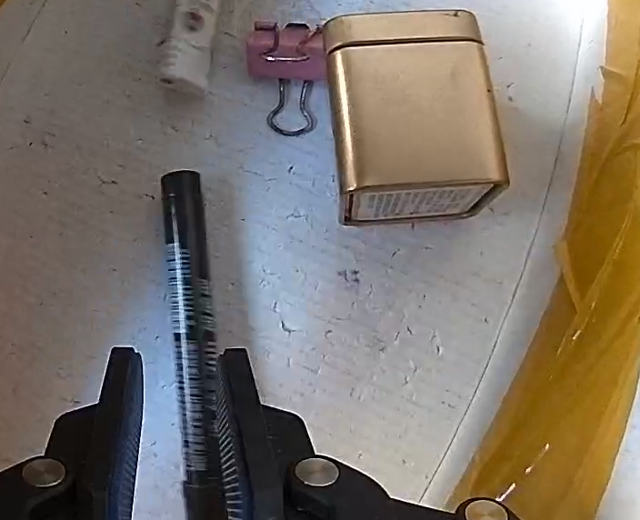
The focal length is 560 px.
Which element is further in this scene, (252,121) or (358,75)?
(252,121)

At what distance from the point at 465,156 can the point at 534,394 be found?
0.209 ft

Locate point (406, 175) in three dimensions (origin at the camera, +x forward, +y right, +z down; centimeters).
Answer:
(14.2, 2.3, -2.1)

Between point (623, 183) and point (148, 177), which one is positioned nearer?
point (623, 183)

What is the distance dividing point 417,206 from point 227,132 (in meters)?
0.072

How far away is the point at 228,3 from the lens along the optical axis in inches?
7.71

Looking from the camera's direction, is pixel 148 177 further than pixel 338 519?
Yes

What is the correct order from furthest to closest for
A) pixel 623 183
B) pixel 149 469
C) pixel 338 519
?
pixel 149 469 > pixel 623 183 > pixel 338 519

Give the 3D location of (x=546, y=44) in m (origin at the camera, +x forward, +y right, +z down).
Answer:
(0.192, 0.091, -0.078)

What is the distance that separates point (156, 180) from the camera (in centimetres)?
18.8

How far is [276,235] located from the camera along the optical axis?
185 mm

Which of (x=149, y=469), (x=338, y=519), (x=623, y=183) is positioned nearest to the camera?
(x=338, y=519)

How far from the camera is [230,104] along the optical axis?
0.626 feet

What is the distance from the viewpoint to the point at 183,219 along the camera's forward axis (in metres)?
0.174

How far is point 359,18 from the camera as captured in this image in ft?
0.477

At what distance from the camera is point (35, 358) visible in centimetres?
18.0

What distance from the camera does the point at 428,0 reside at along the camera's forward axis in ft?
0.639

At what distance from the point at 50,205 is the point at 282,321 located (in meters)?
0.095

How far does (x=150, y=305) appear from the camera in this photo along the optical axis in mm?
183

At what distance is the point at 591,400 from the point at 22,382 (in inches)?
7.12

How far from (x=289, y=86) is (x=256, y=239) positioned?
5.6 cm

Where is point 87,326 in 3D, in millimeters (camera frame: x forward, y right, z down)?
(182, -80, 24)

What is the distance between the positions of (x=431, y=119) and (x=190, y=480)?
12.9cm
